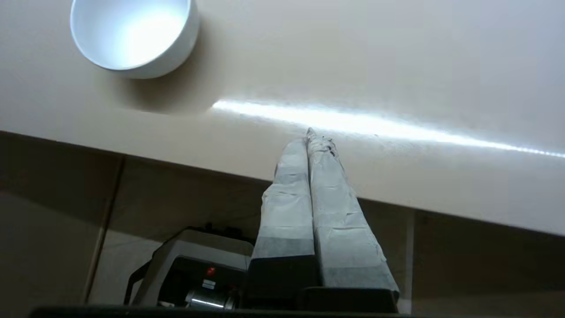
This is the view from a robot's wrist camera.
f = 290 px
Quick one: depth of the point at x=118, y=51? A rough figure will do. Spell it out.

two hundred seventy-four millimetres

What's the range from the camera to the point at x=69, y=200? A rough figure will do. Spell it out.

one thousand twenty-six millimetres

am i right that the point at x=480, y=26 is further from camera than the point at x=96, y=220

no

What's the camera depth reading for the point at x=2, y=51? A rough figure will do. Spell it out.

three hundred five millimetres

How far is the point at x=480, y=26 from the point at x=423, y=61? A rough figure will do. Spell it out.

fifty-nine millimetres

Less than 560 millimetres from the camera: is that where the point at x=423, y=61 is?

yes

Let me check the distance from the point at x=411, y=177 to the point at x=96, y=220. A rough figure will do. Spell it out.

one thousand three hundred eleven millimetres

